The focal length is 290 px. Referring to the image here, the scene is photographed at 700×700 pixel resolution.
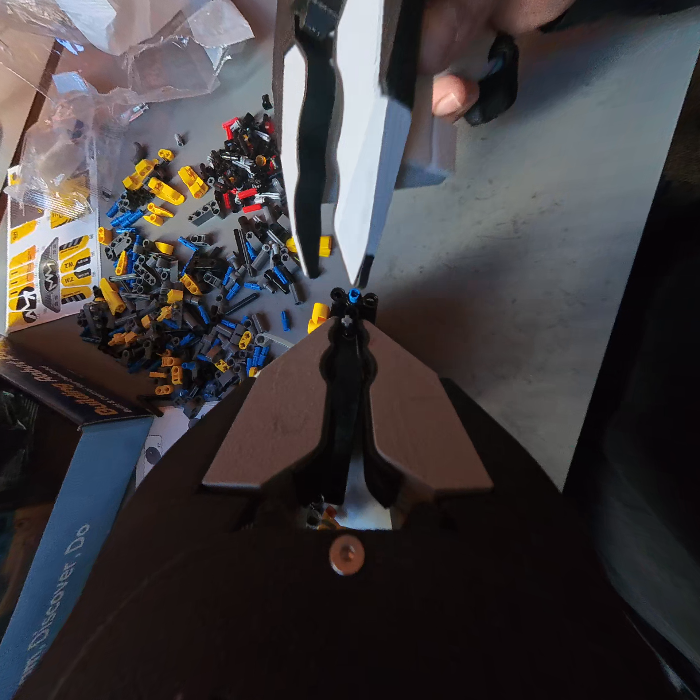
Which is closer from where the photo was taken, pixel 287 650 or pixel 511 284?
pixel 287 650

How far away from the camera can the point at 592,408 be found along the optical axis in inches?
6.95

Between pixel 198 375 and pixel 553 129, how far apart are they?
31.1cm

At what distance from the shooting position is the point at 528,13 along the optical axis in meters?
0.132

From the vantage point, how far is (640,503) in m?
0.206

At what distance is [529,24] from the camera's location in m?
0.137

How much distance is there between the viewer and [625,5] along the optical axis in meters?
0.192

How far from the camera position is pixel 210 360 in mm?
233

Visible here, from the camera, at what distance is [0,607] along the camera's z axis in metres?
0.210

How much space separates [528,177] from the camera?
0.646ft

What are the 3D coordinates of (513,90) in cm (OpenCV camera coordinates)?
(9.2, -14.6, 16.6)

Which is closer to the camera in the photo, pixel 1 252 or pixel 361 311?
pixel 361 311

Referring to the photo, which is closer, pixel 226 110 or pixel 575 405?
pixel 575 405

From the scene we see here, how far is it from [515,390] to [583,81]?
20.9 cm

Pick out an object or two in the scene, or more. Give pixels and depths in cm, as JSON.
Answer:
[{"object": "small black-and-blue brick assembly", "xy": [354, 303], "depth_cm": 14.1}]

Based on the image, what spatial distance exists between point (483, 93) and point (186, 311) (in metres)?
0.252

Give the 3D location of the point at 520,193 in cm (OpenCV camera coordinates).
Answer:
(11.5, -10.5, 19.7)

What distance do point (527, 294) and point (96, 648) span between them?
0.225 metres
